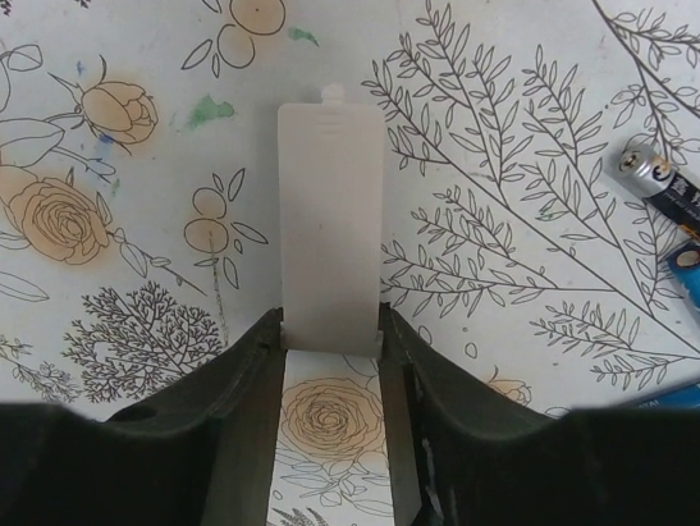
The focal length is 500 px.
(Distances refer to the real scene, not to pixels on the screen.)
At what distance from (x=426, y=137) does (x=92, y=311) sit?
0.115 meters

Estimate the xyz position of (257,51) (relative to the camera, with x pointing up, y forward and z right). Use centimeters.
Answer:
(5.0, 11.7, -2.2)

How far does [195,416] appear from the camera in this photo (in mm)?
72

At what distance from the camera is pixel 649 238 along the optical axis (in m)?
0.136

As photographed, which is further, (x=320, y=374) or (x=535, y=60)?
(x=320, y=374)

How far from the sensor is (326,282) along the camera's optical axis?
129 millimetres

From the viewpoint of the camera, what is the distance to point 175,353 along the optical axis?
0.162 meters

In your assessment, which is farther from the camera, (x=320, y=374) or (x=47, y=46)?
(x=320, y=374)

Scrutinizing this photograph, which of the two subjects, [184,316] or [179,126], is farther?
[184,316]

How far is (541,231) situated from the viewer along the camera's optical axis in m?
0.136

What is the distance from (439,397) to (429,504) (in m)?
0.016

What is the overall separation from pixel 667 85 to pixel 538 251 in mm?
49

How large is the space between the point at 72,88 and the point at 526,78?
11.1cm

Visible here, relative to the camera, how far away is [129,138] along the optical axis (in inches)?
5.05

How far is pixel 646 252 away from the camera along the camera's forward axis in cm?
13.8

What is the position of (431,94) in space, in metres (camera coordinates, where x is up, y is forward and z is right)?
(0.040, 0.120, 0.020)

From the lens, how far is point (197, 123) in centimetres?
12.6

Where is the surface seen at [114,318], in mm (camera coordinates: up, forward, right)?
(-17, 156, -74)

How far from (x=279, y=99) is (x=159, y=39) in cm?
3.1

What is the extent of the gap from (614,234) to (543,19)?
60 millimetres

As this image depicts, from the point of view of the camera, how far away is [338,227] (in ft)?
0.402
